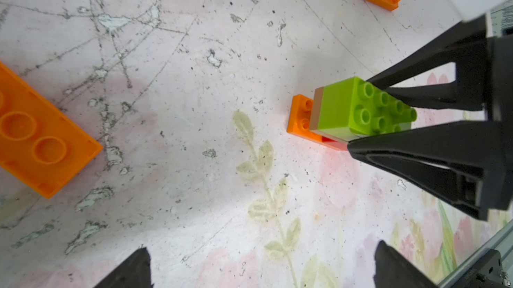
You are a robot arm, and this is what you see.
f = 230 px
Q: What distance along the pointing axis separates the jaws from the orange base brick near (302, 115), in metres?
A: Around 0.119 metres.
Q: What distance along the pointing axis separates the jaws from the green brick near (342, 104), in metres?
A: Around 0.079 metres.
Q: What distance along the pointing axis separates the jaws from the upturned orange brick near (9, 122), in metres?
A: Around 0.035 metres.
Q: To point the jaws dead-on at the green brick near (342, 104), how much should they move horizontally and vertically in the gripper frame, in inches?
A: Right: 2.0 inches, up: 1.4 inches.
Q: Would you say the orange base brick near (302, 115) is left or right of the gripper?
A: Right.
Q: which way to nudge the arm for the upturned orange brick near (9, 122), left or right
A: Left.
